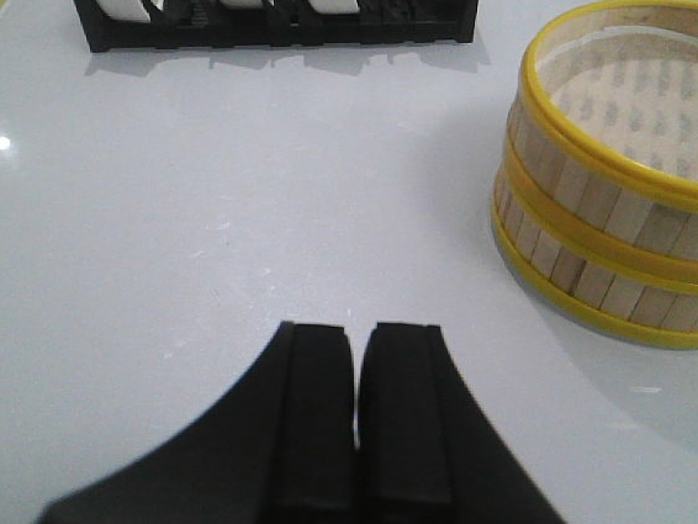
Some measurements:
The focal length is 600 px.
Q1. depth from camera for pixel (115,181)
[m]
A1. 0.500 m.

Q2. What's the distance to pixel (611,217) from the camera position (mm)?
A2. 343 mm.

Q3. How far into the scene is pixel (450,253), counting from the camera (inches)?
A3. 17.6 in.

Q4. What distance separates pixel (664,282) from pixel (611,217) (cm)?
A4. 5.1 cm.

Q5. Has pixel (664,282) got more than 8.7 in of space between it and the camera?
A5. Yes.

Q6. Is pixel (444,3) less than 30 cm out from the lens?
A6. No.

